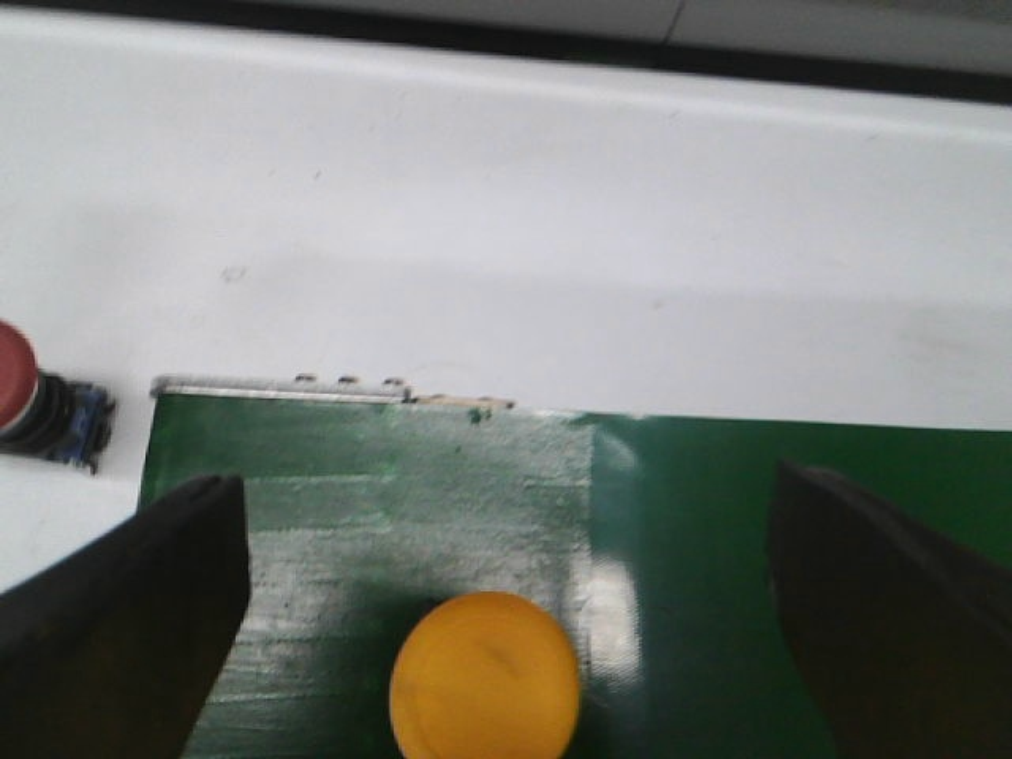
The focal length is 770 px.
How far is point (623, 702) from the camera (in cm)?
22.4
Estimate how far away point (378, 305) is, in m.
0.32
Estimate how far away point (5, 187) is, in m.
0.33
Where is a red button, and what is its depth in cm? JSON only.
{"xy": [19, 370], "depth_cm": 23.2}
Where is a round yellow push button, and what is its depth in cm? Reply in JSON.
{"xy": [486, 671], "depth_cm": 17.1}
